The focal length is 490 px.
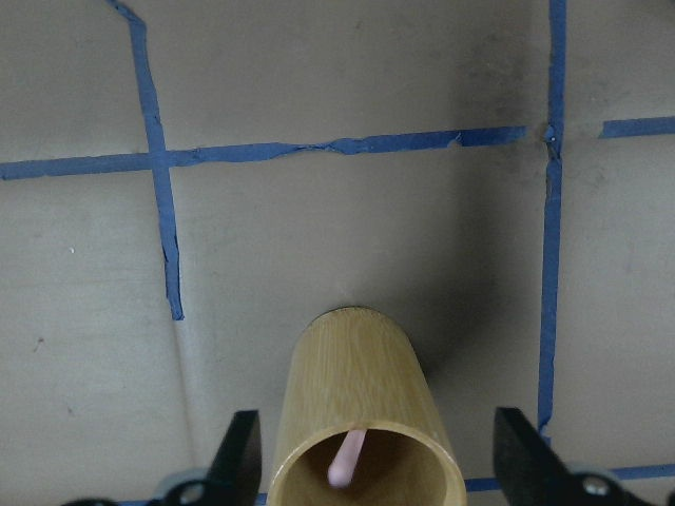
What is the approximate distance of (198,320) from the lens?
1.028 ft

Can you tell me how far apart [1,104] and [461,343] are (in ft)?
1.03

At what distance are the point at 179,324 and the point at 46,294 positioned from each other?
0.09 m

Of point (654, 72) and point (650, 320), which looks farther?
point (650, 320)

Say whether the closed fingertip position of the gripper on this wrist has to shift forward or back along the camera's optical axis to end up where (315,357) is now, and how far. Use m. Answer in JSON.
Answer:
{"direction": "forward", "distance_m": 0.098}

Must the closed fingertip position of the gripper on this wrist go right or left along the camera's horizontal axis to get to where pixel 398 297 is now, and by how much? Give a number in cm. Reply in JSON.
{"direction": "right", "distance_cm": 2.4}

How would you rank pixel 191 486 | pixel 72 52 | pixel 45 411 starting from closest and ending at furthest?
pixel 191 486 < pixel 72 52 < pixel 45 411

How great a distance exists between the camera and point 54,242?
0.988 feet

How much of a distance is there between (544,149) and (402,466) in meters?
0.20

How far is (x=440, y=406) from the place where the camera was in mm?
329

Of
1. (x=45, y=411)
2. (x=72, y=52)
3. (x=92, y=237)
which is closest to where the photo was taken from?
(x=72, y=52)

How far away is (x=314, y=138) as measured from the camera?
0.946ft

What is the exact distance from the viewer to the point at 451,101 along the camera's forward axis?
28.4cm

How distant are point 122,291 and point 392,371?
0.599 feet

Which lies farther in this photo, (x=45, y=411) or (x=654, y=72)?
(x=45, y=411)

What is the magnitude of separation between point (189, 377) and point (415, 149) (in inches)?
8.16

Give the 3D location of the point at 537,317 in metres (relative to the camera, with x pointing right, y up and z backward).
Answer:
(0.125, -0.044, -0.315)

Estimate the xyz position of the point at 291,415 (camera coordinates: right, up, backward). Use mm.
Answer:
(-24, -75, -221)

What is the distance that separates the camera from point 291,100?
0.930 feet

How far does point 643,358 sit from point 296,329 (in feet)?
0.76

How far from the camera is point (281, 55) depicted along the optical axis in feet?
0.91

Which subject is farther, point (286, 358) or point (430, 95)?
point (286, 358)

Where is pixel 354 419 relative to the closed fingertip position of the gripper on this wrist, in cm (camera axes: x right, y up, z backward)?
(-0.6, -0.6, -3.1)

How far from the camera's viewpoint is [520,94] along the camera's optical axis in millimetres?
284

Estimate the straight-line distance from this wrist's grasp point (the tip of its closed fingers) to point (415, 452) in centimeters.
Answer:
10.8

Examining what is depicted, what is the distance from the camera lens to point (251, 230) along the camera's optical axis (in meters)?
0.30

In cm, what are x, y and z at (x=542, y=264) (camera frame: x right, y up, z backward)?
(12.5, -0.9, -30.7)
